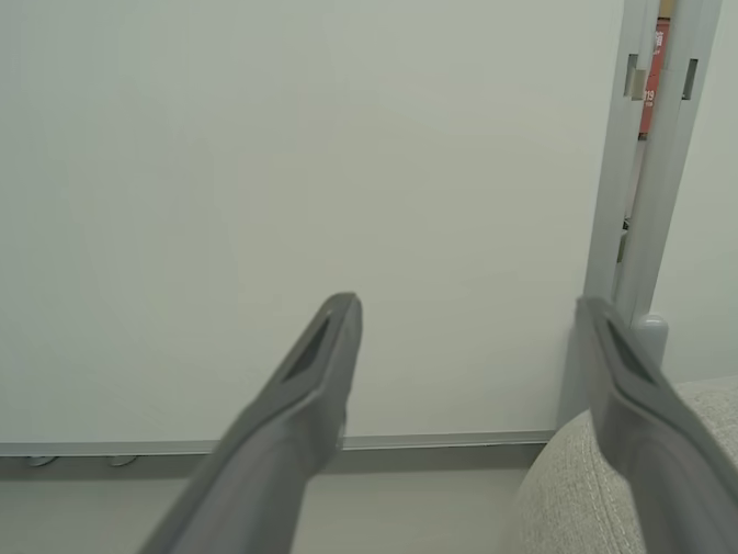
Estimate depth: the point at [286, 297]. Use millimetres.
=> 576 mm or so.
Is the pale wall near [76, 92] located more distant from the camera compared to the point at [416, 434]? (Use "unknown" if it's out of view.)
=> No
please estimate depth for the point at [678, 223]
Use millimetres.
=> Somewhere near 512 mm.
